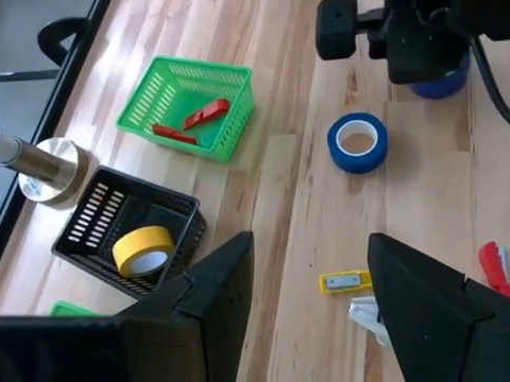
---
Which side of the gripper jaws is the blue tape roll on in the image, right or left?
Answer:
right
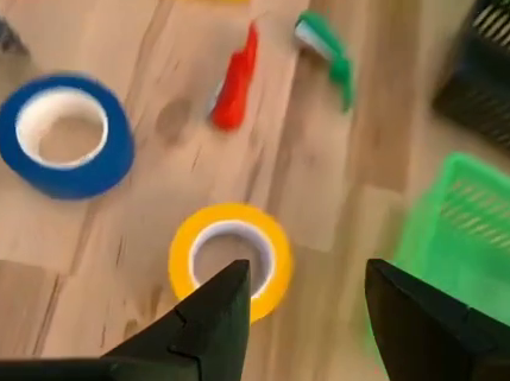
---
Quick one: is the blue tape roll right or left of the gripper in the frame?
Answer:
left
